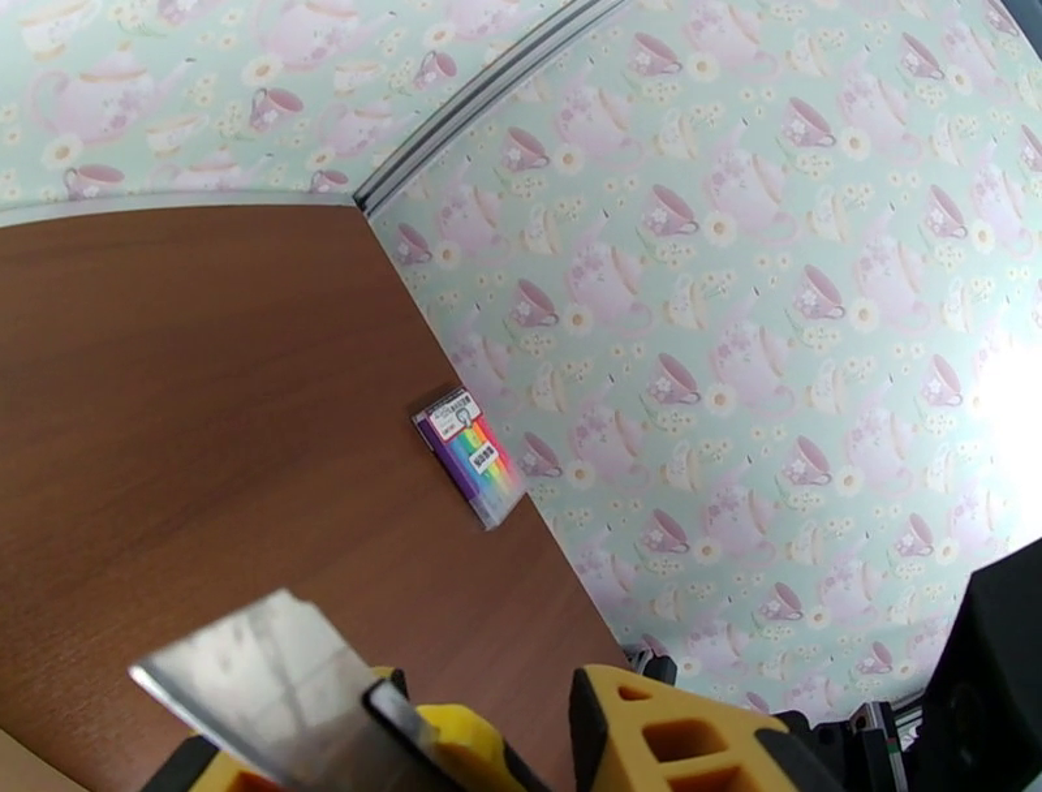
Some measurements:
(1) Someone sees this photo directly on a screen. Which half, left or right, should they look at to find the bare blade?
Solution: left
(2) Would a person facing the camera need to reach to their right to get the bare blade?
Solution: yes
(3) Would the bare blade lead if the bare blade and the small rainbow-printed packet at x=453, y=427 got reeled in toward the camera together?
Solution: yes
